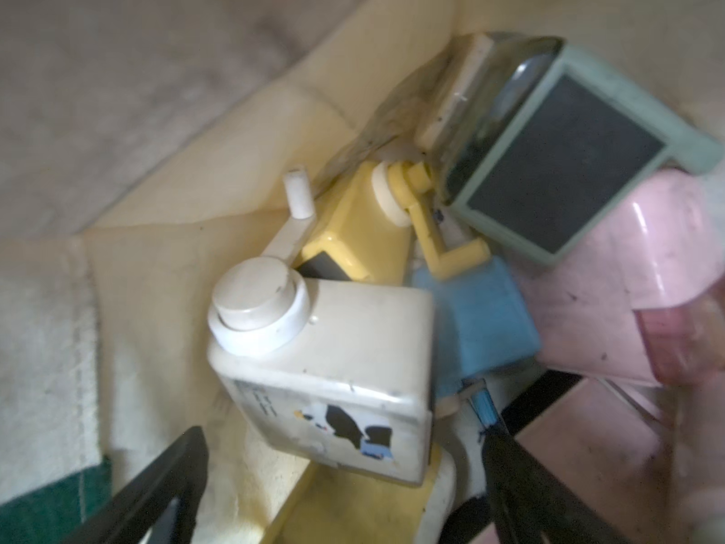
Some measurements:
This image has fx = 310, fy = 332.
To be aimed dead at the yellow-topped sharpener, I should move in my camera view up.
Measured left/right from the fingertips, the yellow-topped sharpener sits 0.5 in to the right.
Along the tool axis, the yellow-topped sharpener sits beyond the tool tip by 2.8 in.
